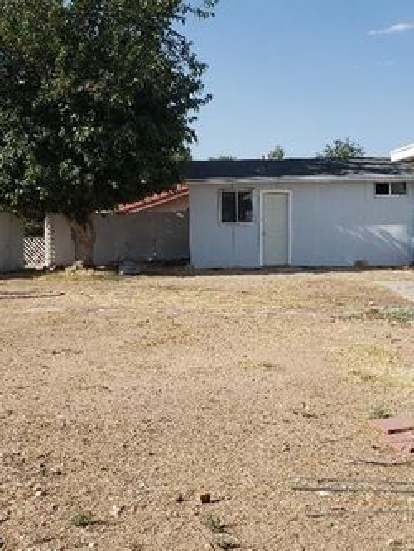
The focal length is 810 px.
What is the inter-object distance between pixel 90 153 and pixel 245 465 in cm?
1550

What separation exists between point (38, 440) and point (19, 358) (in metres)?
3.54

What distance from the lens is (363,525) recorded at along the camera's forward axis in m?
4.28

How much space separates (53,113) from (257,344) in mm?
12428

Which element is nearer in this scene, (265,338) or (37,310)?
(265,338)

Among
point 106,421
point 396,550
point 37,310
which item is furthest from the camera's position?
point 37,310

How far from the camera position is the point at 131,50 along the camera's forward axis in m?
20.0

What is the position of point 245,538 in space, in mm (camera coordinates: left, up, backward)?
(-198, -1342, -4124)

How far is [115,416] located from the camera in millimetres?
6500

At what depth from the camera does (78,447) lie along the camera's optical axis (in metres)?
5.64

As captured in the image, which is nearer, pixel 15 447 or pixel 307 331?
pixel 15 447

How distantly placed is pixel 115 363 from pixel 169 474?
3856mm

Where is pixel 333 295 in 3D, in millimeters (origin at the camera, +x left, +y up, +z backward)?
(-2485, -388, -15885)

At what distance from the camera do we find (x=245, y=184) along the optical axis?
74.2 ft

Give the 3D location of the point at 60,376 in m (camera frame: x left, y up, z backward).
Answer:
(1.49, -1.02, -8.13)

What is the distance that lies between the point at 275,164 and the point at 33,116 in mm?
7541

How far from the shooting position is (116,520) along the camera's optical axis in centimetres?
435

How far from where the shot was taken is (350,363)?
8.76m

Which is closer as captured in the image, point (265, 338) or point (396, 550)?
point (396, 550)

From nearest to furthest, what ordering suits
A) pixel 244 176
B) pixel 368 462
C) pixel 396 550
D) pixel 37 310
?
1. pixel 396 550
2. pixel 368 462
3. pixel 37 310
4. pixel 244 176

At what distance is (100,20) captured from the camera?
20.4 metres

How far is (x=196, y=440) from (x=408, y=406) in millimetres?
2059

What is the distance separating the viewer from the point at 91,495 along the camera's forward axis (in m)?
4.71
